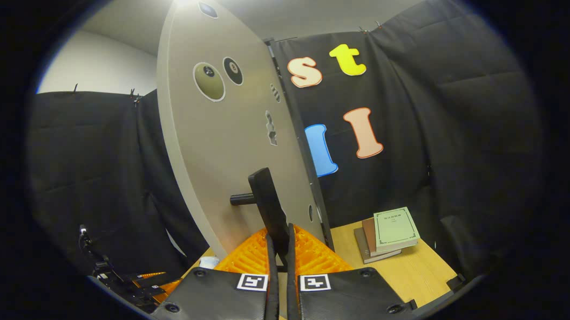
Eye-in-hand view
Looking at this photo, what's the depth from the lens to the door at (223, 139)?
About 13 centimeters.

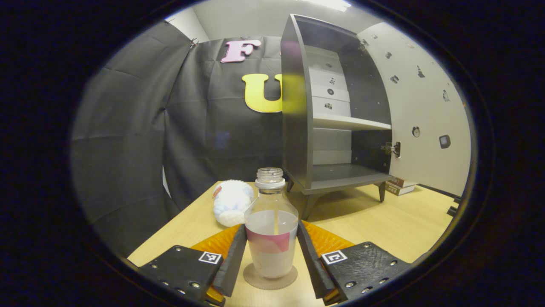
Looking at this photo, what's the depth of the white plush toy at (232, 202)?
About 36 centimeters.

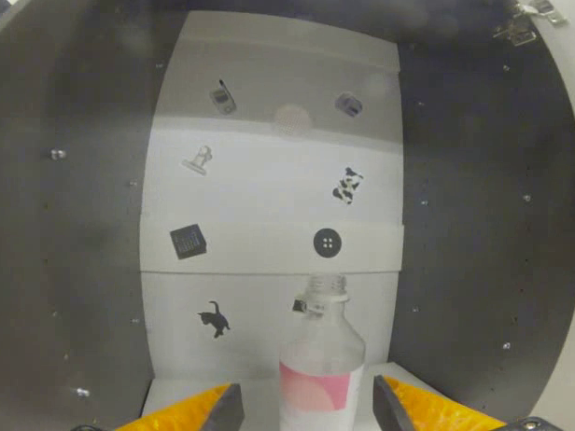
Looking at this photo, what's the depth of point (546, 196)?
About 19 centimeters.

